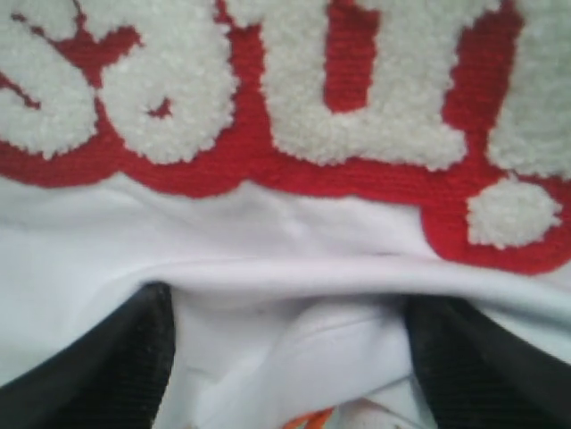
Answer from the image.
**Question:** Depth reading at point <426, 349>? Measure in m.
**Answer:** Approximately 0.105 meters

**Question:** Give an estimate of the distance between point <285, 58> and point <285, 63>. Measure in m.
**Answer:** Approximately 0.001 meters

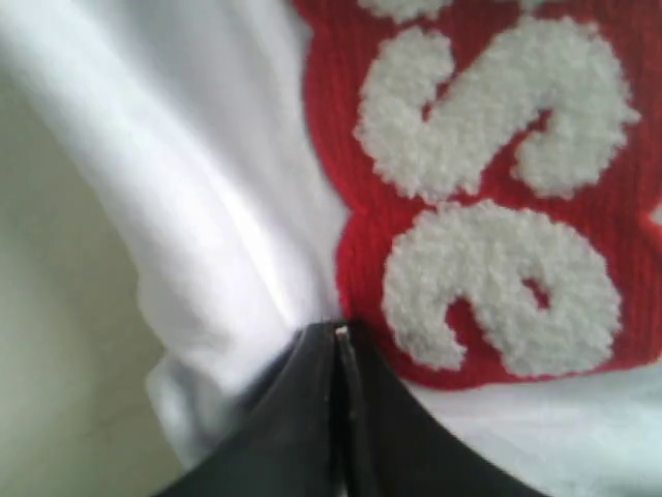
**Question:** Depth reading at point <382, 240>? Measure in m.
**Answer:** Approximately 0.110 meters

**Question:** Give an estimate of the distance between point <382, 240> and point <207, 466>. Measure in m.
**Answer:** Approximately 0.059 meters

